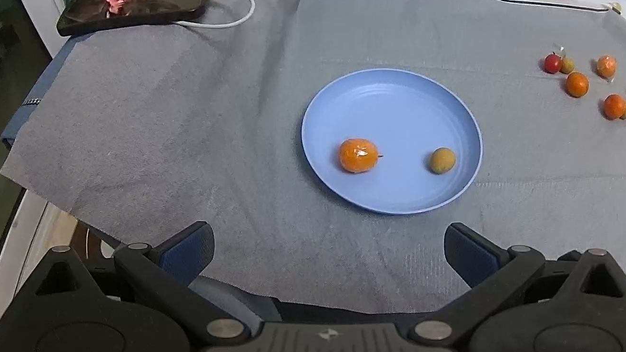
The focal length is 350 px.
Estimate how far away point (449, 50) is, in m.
0.51
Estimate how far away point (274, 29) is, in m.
0.43
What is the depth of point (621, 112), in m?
0.40
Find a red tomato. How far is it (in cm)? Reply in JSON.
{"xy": [551, 65], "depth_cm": 47.1}
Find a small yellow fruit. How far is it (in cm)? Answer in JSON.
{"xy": [443, 157], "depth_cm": 36.1}
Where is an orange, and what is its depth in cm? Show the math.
Position in the image: (358, 155)
Edge pixels: (338, 155), (378, 155)
Size in the image = 378 − 338 = 40 px
Actual size ≈ 4.1 cm
Depth = focal length × actual size ÷ size in the image = 350 × 4.1 ÷ 40 = 35.9 cm
